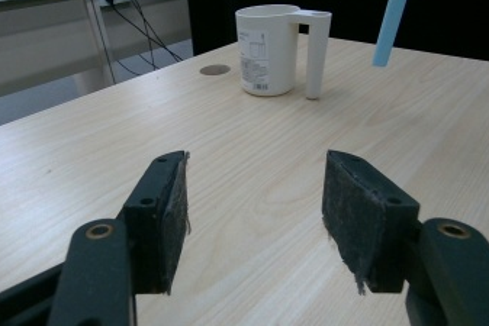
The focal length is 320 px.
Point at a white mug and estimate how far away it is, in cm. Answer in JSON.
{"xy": [267, 22], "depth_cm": 34.4}
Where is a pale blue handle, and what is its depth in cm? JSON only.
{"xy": [389, 23], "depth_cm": 25.2}
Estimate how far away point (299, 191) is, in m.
0.251
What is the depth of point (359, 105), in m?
0.368
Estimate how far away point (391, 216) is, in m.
0.070
